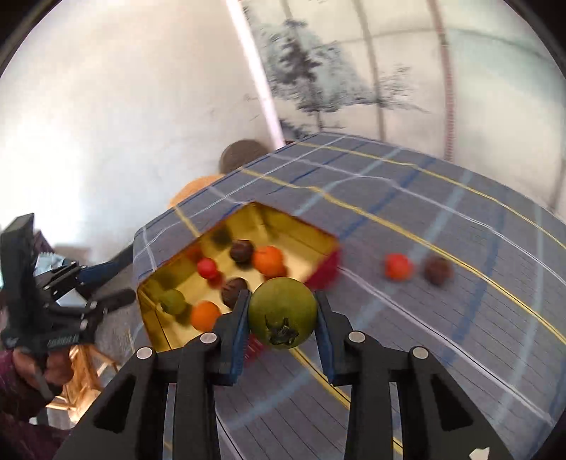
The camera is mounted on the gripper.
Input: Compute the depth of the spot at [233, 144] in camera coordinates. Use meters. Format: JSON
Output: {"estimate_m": 1.616}
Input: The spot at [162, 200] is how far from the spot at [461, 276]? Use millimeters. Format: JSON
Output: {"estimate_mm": 1875}
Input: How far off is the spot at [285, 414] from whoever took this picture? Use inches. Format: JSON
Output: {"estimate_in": 6.0}
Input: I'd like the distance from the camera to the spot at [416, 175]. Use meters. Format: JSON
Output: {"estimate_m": 0.381}
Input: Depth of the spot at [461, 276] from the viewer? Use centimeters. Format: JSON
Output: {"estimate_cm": 20.1}
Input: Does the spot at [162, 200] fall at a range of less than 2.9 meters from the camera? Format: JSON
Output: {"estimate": true}
